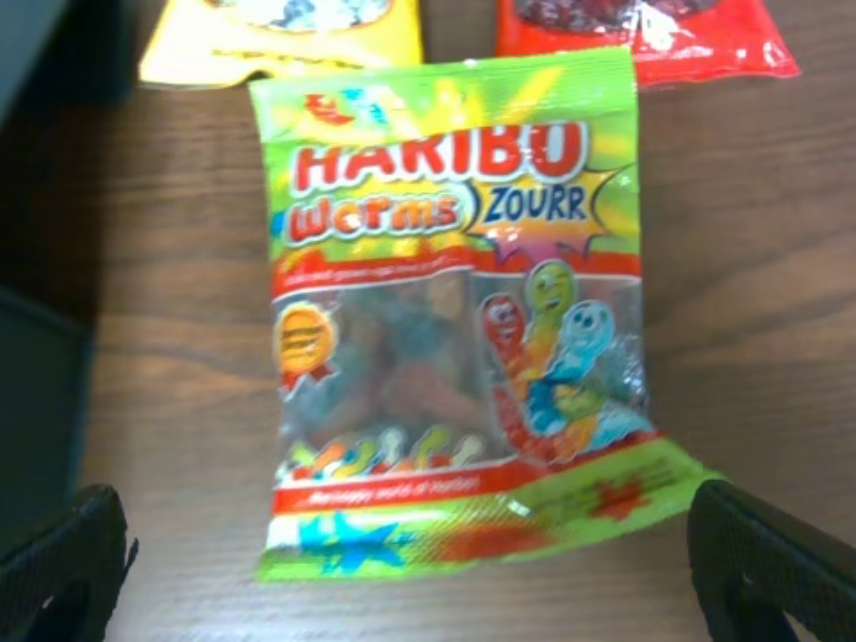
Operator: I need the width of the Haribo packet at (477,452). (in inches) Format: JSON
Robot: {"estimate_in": 5.1}
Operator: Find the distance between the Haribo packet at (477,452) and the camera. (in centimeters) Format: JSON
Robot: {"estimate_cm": 18.4}
